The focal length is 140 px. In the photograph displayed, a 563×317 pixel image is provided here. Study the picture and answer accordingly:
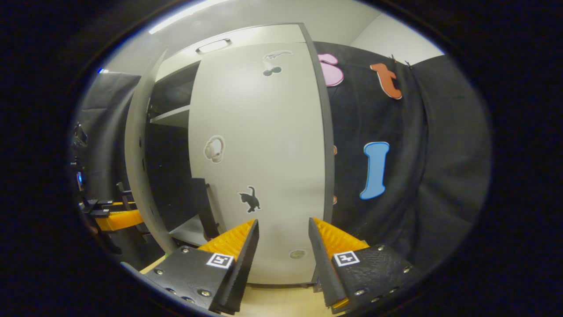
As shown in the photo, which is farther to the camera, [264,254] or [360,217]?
[360,217]

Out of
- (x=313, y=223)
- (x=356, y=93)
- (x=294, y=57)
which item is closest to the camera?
(x=313, y=223)

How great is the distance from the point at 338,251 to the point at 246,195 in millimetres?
194

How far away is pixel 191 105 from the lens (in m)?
0.233

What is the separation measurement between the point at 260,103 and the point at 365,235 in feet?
2.817

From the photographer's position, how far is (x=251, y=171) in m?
0.236

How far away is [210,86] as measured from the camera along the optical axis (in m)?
0.225

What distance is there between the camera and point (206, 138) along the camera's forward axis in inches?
9.27

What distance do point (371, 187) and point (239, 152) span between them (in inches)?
23.39

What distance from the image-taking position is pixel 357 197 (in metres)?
0.561

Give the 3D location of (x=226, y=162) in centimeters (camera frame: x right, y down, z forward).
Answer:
(-9.9, 0.0, 23.7)

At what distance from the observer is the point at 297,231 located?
0.247 m

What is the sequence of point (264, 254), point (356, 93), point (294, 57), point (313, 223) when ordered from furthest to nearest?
point (356, 93)
point (264, 254)
point (294, 57)
point (313, 223)

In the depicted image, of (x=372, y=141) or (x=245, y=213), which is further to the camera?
(x=372, y=141)

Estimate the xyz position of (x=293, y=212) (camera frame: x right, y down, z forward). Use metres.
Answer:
(0.020, 0.103, 0.242)

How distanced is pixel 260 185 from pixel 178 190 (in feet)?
1.401

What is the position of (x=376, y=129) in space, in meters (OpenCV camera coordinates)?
(0.411, -0.163, 0.503)

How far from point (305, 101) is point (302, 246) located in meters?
0.327

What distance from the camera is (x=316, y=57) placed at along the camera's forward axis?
0.212 metres

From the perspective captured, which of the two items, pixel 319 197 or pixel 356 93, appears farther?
pixel 356 93

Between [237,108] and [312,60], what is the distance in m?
0.190

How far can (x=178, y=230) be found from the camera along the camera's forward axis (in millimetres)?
359

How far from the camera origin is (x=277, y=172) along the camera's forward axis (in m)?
0.235
